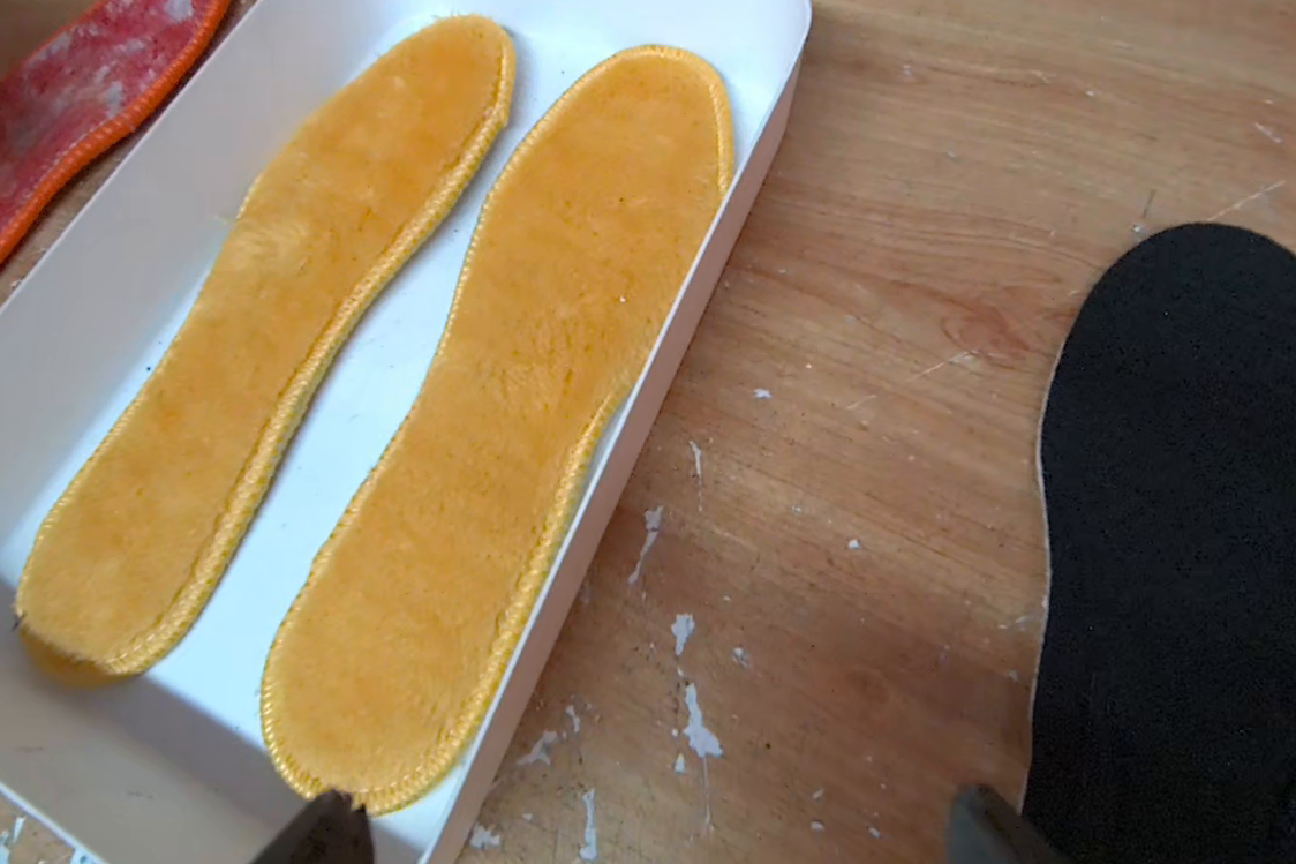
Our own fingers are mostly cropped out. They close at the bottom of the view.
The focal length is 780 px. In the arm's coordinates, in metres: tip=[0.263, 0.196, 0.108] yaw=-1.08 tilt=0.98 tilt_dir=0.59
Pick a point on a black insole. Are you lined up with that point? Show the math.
Black insole: pixel (1223, 671)
Where the gripper would land if it went straight down: (709, 841)
Offset right in the picture ≈ 0.117 m
Offset up in the picture ≈ 0.033 m
Picture right, in the arm's axes = (cos(yaw), sin(yaw)) = (cos(-1.08), sin(-1.08)) = (0.471, -0.882)
Picture up, in the arm's axes = (-sin(yaw), cos(yaw)) = (0.882, 0.471)
Move = offset right * picture right + offset up * picture up = 0.117 * (0.471, -0.882) + 0.033 * (0.882, 0.471) = (0.084, -0.088) m
New position = tip + move = (0.263, 0.196) + (0.084, -0.088) = (0.347, 0.108) m
Length of the move = sqrt(0.084^2 + (-0.088)^2) = 0.122 m
Lined up (within 0.02 m)? 0.122 >= 0.02, so no
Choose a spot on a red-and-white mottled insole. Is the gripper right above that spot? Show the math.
Red-and-white mottled insole: pixel (78, 95)
Where the gripper would land if it went straight down: (709, 841)
Offset right in the picture ≈ -0.250 m
Offset up in the picture ≈ 0.246 m
Picture right, in the arm's axes = (cos(yaw), sin(yaw)) = (cos(-1.08), sin(-1.08)) = (0.471, -0.882)
Picture up, in the arm's axes = (-sin(yaw), cos(yaw)) = (0.882, 0.471)
Move = offset right * picture right + offset up * picture up = -0.250 * (0.471, -0.882) + 0.246 * (0.882, 0.471) = (0.099, 0.336) m
New position = tip + move = (0.263, 0.196) + (0.099, 0.336) = (0.362, 0.532) m
Length of the move = sqrt(0.099^2 + 0.336^2) = 0.350 m
Lined up (within 0.02 m)? 0.350 >= 0.02, so no
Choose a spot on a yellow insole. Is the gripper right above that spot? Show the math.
Yellow insole: pixel (370, 171)
Where the gripper would land if it went straight down: (709, 841)
Offset right in the picture ≈ -0.109 m
Offset up in the picture ≈ 0.184 m
Picture right, in the arm's axes = (cos(yaw), sin(yaw)) = (cos(-1.08), sin(-1.08)) = (0.471, -0.882)
Picture up, in the arm's axes = (-sin(yaw), cos(yaw)) = (0.882, 0.471)
Move = offset right * picture right + offset up * picture up = -0.109 * (0.471, -0.882) + 0.184 * (0.882, 0.471) = (0.111, 0.183) m
New position = tip + move = (0.263, 0.196) + (0.111, 0.183) = (0.374, 0.379) m
Length of the move = sqrt(0.111^2 + 0.183^2) = 0.214 m
Lined up (within 0.02 m)? 0.214 >= 0.02, so no
